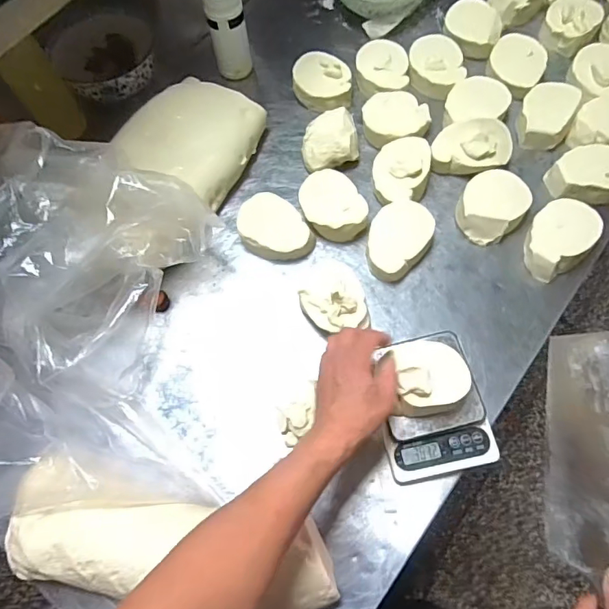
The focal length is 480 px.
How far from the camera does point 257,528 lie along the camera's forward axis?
14.86 inches

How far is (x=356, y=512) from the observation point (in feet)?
1.963

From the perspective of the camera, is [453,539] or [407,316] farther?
[453,539]

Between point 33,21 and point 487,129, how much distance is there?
0.674 m

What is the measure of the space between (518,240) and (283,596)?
58.5cm

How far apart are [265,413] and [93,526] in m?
0.251

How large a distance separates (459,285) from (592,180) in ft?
0.879

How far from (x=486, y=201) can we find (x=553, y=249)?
0.119 meters

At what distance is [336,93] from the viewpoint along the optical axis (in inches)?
32.80

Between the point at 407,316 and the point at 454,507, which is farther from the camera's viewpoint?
the point at 454,507

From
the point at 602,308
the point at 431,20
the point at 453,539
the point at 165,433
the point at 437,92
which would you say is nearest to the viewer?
the point at 165,433

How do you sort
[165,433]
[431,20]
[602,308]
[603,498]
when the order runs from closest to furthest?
[603,498] < [165,433] < [431,20] < [602,308]

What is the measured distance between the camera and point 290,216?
0.721 metres

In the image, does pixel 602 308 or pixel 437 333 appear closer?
pixel 437 333

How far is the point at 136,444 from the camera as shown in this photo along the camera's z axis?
64.3 cm

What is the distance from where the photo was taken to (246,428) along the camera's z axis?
26.32 inches

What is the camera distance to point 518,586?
1.326 meters

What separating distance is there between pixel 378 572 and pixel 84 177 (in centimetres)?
60.7

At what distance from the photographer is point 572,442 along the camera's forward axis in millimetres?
468

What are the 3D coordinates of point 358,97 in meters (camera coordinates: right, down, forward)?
(0.097, -0.372, 0.862)

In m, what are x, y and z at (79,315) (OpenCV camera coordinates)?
(-0.329, 0.016, 0.700)

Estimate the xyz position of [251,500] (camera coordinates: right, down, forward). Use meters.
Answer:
(-0.044, 0.162, 0.395)

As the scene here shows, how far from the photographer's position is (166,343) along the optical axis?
701mm
